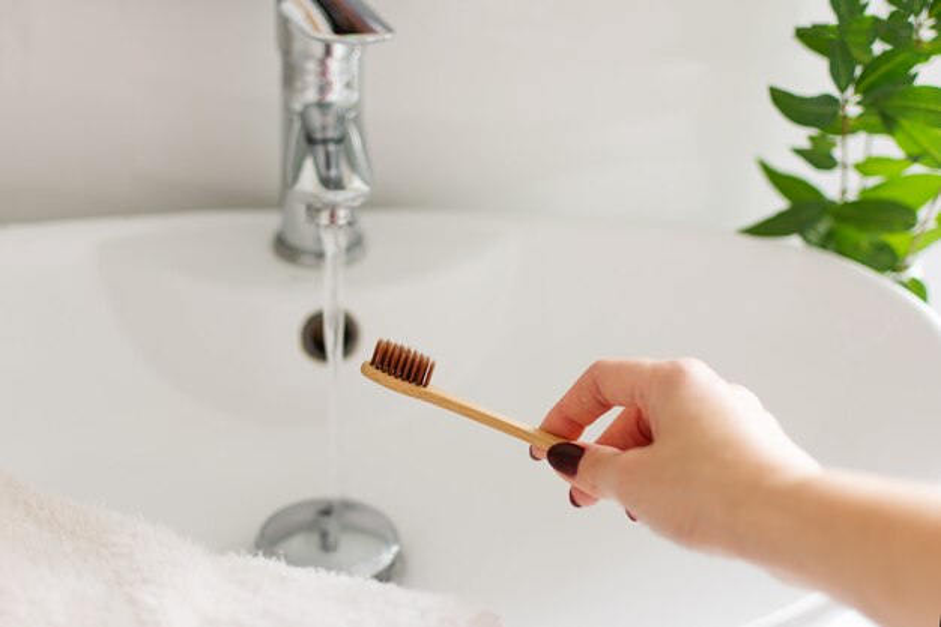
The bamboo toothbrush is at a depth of 738 millimetres.
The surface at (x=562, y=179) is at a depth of 1060 millimetres.
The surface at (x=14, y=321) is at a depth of 886 millimetres.
